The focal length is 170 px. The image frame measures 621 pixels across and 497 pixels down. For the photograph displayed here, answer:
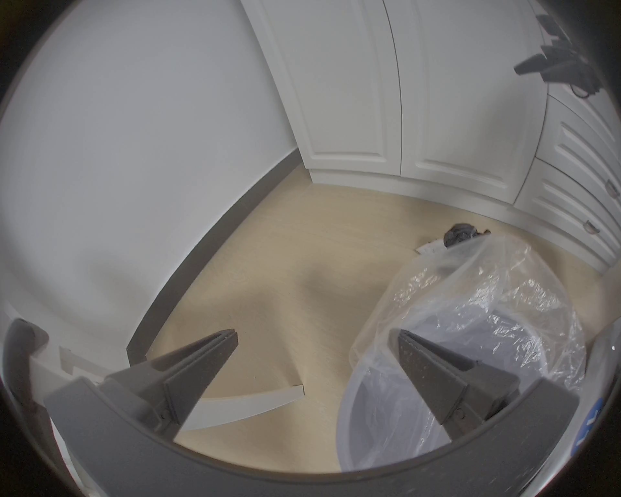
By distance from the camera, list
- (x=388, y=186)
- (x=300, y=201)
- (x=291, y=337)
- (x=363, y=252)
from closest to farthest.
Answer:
(x=291, y=337)
(x=363, y=252)
(x=388, y=186)
(x=300, y=201)

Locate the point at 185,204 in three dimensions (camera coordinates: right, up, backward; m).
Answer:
(-0.453, 0.163, -0.504)

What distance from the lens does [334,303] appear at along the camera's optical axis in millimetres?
404

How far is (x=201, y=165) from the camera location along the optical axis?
1.666 ft

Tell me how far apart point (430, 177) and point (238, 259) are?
2.376ft

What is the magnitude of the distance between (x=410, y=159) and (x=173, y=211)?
80.8 cm

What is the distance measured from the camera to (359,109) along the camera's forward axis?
39.2 cm

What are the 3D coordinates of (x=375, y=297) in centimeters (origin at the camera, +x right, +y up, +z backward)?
(15.9, -11.9, -38.3)

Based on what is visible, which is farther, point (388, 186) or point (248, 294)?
point (388, 186)

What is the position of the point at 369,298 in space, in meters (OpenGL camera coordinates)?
(0.145, -0.120, -0.388)

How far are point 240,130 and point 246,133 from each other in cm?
3.7

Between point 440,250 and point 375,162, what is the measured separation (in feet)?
1.158

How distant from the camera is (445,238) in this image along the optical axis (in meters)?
0.296

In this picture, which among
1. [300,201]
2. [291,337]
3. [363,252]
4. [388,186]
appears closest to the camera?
[291,337]

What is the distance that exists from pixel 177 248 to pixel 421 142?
0.883m

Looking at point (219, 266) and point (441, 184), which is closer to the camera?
point (441, 184)

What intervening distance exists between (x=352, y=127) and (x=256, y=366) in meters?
0.740

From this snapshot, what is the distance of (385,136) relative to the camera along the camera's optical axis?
421 millimetres

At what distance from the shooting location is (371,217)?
541 millimetres

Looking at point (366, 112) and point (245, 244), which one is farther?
point (245, 244)

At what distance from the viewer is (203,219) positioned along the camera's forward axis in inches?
22.92

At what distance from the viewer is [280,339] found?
0.383 metres

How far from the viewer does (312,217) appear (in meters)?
0.620
